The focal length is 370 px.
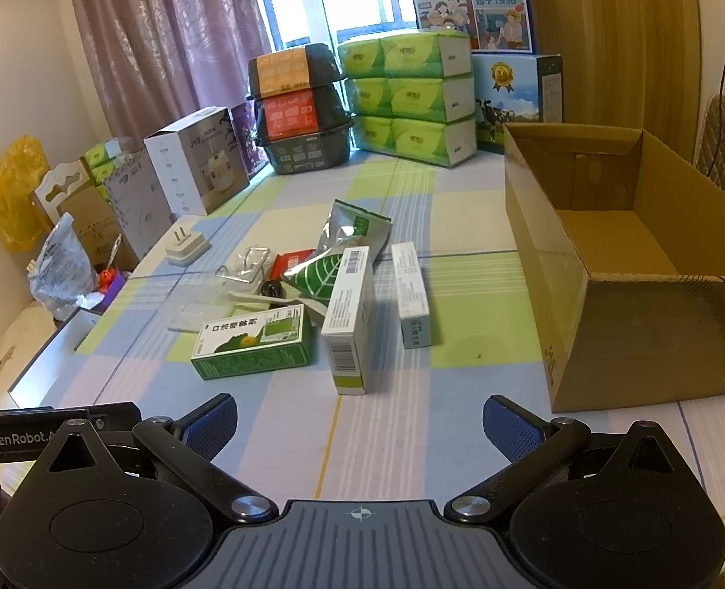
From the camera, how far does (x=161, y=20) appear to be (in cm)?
121.5

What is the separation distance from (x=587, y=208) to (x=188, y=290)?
587 millimetres

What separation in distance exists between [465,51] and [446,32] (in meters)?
0.057

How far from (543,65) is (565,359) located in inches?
22.14

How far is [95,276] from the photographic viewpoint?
1098 mm

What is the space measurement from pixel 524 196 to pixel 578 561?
0.361 m

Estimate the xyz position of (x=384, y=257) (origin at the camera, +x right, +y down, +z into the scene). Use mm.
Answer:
(27, -47, 470)

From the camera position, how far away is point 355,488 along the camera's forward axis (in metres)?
0.244

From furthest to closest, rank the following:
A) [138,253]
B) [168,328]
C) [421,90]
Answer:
[138,253] → [421,90] → [168,328]

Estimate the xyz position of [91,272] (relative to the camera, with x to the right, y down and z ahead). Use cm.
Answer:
(-94.8, -8.5, 107.0)

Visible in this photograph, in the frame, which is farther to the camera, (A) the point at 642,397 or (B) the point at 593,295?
(A) the point at 642,397

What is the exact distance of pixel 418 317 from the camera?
0.322 m

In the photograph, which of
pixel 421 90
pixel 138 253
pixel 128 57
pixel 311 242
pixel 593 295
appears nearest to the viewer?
pixel 593 295

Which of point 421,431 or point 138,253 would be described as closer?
point 421,431

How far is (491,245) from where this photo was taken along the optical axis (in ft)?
1.484

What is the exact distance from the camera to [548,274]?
0.272 metres

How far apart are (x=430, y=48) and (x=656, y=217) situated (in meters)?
0.434

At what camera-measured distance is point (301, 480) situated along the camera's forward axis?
0.256 metres

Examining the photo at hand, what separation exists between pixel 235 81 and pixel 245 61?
0.368 feet

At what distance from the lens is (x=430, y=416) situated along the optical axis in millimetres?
283

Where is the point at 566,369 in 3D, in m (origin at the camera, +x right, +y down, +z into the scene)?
(0.138, 0.049, 0.225)

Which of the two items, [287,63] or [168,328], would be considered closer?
[168,328]

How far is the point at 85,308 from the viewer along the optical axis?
2.787 feet
